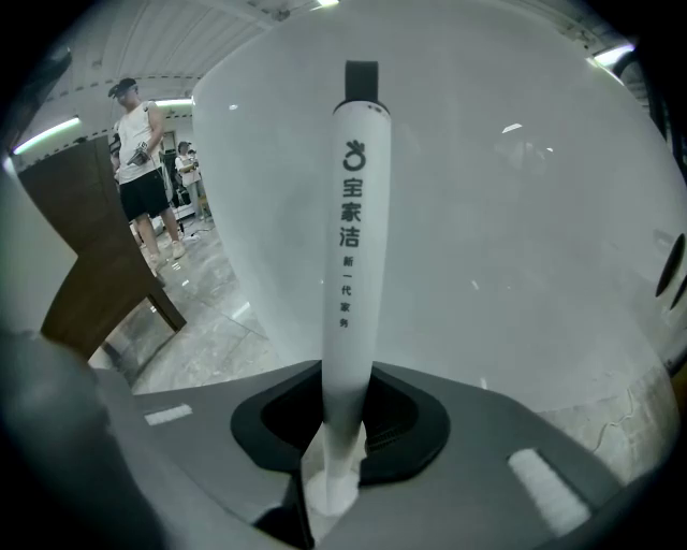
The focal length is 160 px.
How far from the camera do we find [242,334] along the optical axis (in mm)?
473

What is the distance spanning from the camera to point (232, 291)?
66.4cm

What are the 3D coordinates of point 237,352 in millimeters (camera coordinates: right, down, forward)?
(-326, 232, 417)

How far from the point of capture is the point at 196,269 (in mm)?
871

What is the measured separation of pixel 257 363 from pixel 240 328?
0.165 meters

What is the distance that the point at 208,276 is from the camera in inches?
30.76

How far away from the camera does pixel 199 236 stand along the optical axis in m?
1.519

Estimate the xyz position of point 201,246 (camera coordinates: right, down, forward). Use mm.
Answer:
(-1353, -289, 1225)

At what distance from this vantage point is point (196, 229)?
1.876 m

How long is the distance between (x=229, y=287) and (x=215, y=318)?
20.2cm

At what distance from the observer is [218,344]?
436mm

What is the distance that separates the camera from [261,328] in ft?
1.630

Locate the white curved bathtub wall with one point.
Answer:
(526, 215)
